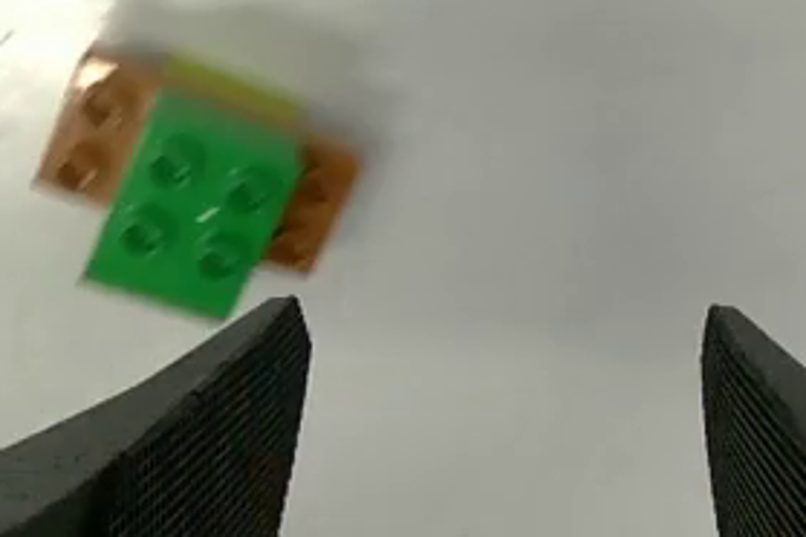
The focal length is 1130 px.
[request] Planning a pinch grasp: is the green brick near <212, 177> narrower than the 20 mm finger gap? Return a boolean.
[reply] False
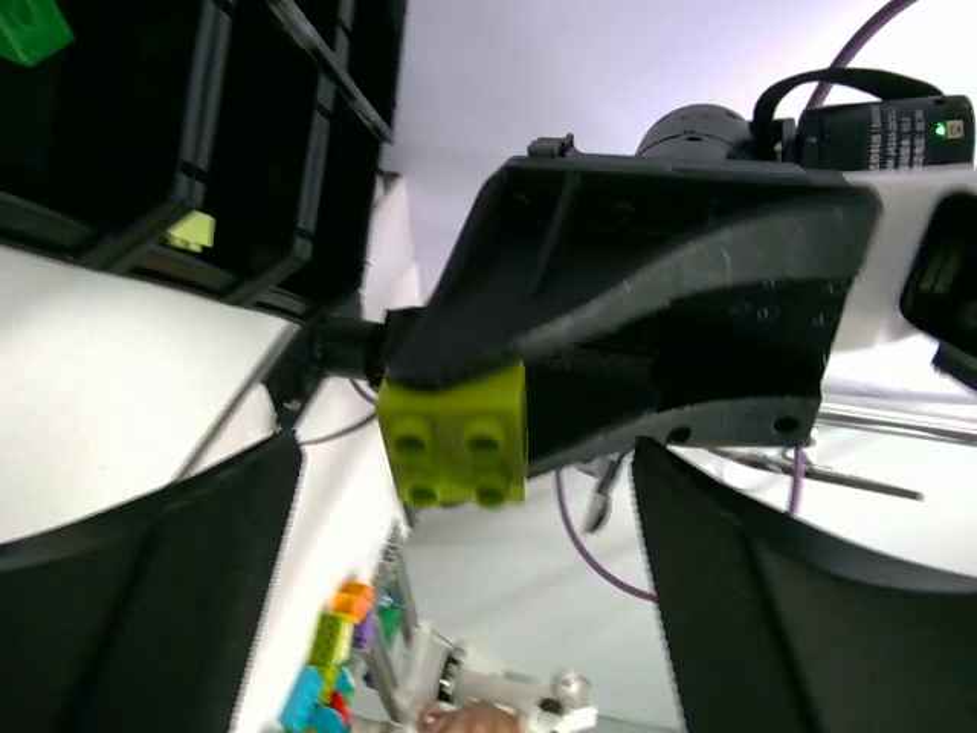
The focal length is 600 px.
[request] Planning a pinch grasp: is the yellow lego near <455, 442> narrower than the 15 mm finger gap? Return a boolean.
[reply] False
